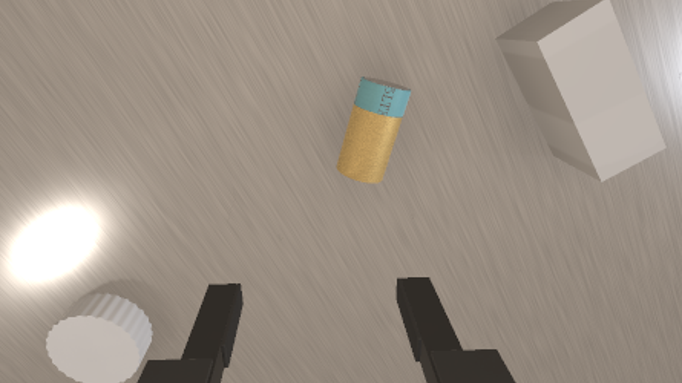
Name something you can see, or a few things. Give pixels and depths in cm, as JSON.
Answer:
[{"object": "cap", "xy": [100, 339], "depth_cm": 23.6}, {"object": "block", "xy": [583, 86], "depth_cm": 17.3}, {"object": "battery", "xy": [373, 129], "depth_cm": 18.7}]

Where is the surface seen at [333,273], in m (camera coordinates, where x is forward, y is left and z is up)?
(0.252, 0.007, -0.052)

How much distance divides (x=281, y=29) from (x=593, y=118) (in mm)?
152

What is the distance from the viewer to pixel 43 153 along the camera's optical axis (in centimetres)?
20.5

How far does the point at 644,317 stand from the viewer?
0.929 ft

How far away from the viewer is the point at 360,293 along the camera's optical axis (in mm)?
260

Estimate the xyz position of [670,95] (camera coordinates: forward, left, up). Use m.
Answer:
(0.219, -0.176, 0.053)

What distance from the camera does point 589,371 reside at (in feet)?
0.988

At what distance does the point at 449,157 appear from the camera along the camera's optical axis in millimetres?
224

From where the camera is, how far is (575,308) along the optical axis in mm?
276

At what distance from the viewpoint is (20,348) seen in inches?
10.28

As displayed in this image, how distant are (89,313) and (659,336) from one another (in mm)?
380

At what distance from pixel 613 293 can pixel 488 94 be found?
167 mm

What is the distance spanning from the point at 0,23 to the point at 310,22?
6.24 inches

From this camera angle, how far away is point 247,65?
19.4 cm
